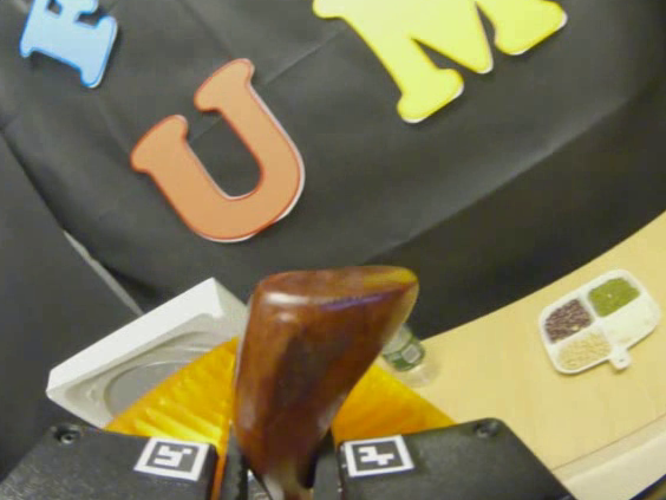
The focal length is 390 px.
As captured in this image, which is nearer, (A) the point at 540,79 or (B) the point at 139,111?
(A) the point at 540,79

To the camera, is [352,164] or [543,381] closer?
[543,381]

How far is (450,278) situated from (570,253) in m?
0.246

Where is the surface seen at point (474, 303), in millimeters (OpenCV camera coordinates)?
(273, 124, 700)

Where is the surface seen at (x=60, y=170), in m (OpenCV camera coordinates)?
(-0.581, -0.173, 0.653)

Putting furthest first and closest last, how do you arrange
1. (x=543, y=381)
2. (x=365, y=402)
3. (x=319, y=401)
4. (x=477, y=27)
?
(x=477, y=27)
(x=543, y=381)
(x=365, y=402)
(x=319, y=401)

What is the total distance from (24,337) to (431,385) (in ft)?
2.766

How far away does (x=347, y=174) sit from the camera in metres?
0.632

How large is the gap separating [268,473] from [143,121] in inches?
28.69

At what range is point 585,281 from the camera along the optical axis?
0.520 meters

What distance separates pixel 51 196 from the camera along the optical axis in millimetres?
668

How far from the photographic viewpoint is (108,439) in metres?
0.068

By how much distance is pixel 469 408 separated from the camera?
47.3 centimetres

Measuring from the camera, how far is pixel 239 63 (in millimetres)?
571

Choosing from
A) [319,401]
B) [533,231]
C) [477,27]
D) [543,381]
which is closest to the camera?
[319,401]

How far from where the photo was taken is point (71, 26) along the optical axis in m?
0.545

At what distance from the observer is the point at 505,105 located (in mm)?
540

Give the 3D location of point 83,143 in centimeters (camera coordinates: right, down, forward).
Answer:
(-51.8, -23.6, 64.3)

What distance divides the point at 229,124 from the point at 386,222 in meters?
0.337

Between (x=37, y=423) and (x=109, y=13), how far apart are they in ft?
3.643

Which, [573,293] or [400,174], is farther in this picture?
[400,174]

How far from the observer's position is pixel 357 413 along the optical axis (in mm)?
99

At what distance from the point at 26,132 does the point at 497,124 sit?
982mm
